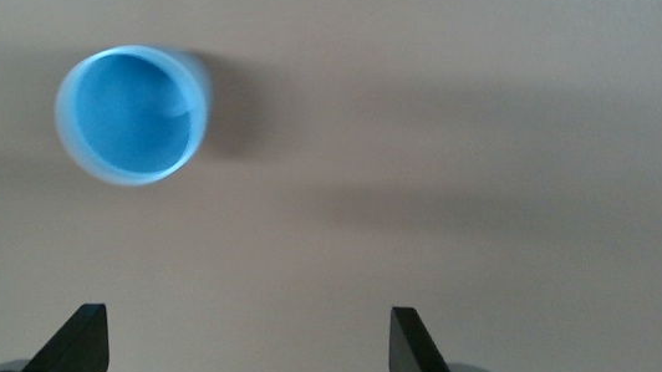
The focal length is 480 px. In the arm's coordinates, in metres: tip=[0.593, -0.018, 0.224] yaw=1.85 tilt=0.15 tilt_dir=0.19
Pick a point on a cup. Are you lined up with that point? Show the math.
Cup: at (132, 116)
Spot straight below the gripper: (272, 143)
Error right in the picture ≈ -0.104 m
Error up in the picture ≈ 0.027 m
Picture right, in the arm's axes = (cos(yaw), sin(yaw)) = (cos(1.85), sin(1.85)) = (-0.276, 0.961)
Picture up, in the arm's axes = (-sin(yaw), cos(yaw)) = (-0.961, -0.276)
Move = error right × picture right + error up × picture up = -0.104 × (-0.276, 0.961) + 0.027 × (-0.961, -0.276) = (0.003, -0.107) m
New position = tip + move = (0.593, -0.018) + (0.003, -0.107) = (0.596, -0.125) m
Length of the move = √(0.003² + (-0.107)²) = 0.107 m
Lined up (within 0.02 m)? 0.107 ≥ 0.02, so no
